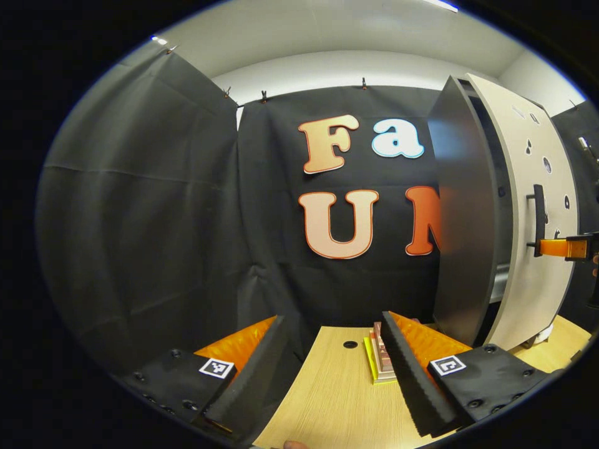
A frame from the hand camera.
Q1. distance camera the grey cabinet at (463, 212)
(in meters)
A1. It's 0.405 meters away.

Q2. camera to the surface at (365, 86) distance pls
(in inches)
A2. The surface at (365, 86) sits about 31.3 inches away.

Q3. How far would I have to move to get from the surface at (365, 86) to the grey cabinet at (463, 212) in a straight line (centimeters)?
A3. My estimate is 91.3 centimeters.

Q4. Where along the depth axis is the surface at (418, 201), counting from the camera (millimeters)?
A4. Depth: 700 millimeters.

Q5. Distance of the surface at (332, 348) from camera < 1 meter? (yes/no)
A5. Yes.

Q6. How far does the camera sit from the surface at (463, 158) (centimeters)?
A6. The depth is 35.5 centimeters.

